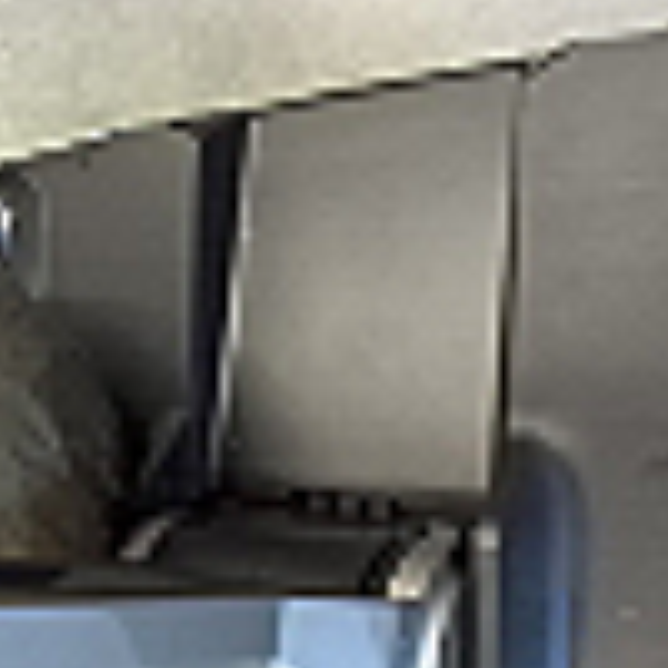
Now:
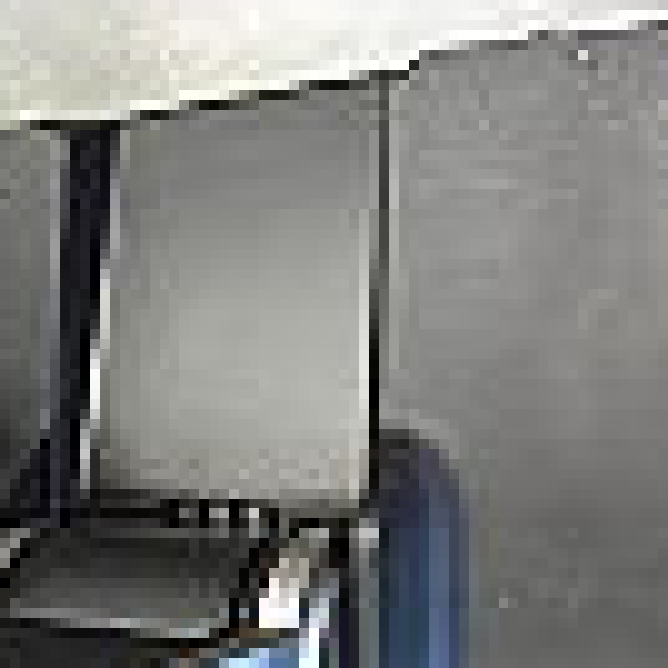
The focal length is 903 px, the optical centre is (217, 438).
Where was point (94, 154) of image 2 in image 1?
[224, 154]
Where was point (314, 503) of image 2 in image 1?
[438, 496]
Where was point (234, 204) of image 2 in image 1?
[363, 196]
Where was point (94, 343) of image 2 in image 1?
[224, 339]
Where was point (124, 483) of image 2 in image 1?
[254, 473]
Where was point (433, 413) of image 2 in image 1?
[561, 418]
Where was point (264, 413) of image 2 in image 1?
[391, 407]
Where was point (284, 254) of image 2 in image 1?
[413, 248]
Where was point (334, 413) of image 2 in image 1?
[461, 410]
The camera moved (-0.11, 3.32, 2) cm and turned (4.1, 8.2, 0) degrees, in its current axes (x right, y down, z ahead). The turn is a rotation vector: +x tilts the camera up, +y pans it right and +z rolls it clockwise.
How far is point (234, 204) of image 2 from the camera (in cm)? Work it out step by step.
Same point in image 1: (363, 196)
Lens distortion: small
With the camera's turn undone = (363, 196) rotated by (-4.1, -8.2, 0) degrees = (231, 267)
Disparity in y = 267 - 204 = 63 px
Pixels from centre = 267 - 438 = -171 px
Depth = (focal length * move down - pixels from centre * move ahead) / disparity = (903 * 3.32 - (-171) * 2) / 63 = (2997.96 - (-342)) / 63 = 3339.96 / 63 = 53.0 cm
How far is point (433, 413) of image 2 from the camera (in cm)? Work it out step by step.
Same point in image 1: (561, 418)
Lens distortion: small
With the camera's turn undone = (561, 418) rotated by (-4.1, -8.2, 0) degrees = (420, 482)
Disparity in y = 482 - 413 = 69 px
Pixels from centre = 482 - 438 = 44 px
Depth = (focal length * move down - pixels from centre * move ahead) / disparity = (903 * 3.32 - 44 * 2) / 69 = (2997.96 - 88) / 69 = 2909.96 / 69 = 42.2 cm
